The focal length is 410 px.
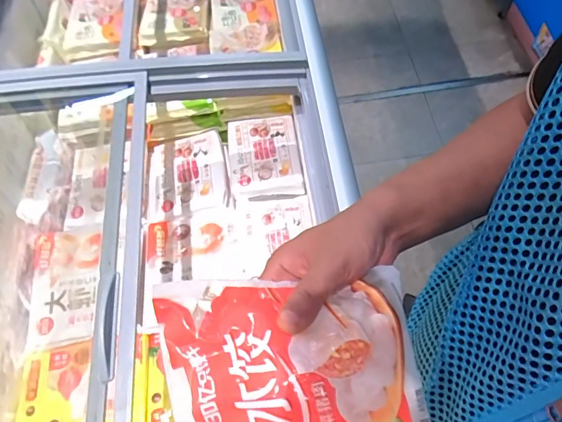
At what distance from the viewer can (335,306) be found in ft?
0.959

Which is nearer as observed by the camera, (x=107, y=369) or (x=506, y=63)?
(x=107, y=369)

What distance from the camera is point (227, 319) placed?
0.289 metres

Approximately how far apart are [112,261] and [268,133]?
569 mm

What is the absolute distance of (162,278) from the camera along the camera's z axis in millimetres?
943

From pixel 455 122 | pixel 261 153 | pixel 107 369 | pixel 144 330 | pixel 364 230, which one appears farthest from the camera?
pixel 455 122

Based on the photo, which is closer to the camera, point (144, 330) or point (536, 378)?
point (536, 378)

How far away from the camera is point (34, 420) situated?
2.823 ft

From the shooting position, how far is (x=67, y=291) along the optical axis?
0.928 metres

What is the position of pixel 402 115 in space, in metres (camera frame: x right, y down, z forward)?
(0.545, -0.427, 1.781)

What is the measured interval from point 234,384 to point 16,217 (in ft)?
2.892

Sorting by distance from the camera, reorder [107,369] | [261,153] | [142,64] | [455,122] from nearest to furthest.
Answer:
[107,369] → [142,64] → [261,153] → [455,122]

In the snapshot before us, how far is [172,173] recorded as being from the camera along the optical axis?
1.091m

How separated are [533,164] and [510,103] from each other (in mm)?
170

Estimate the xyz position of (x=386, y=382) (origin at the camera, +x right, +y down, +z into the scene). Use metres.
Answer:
(0.072, 0.116, 0.268)

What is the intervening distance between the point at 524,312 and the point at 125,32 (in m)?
1.255

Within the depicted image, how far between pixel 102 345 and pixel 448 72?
1860mm

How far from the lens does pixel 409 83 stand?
1.870m

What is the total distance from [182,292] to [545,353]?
234 mm

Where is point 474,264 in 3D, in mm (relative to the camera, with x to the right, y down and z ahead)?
(136, 38, 273)

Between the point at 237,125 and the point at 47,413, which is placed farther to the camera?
the point at 237,125

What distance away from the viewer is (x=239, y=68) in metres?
0.816

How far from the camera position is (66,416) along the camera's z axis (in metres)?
0.845
